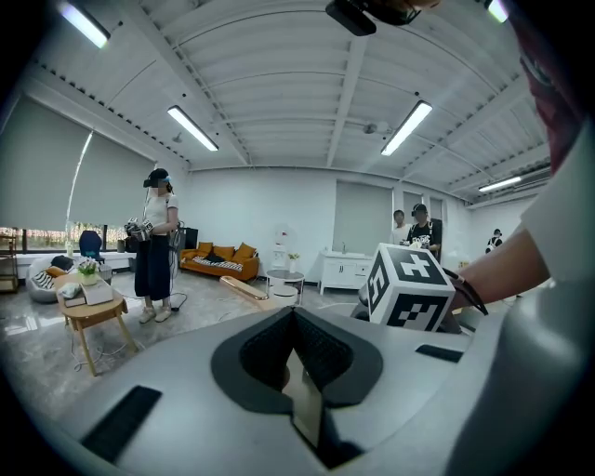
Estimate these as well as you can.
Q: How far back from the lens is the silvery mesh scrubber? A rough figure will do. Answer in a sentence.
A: I can't spot any silvery mesh scrubber.
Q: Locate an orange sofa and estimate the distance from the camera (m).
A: (219, 260), 2.7m
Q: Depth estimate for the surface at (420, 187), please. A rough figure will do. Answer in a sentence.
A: The camera's distance to the surface at (420, 187) comes out to 2.9m.
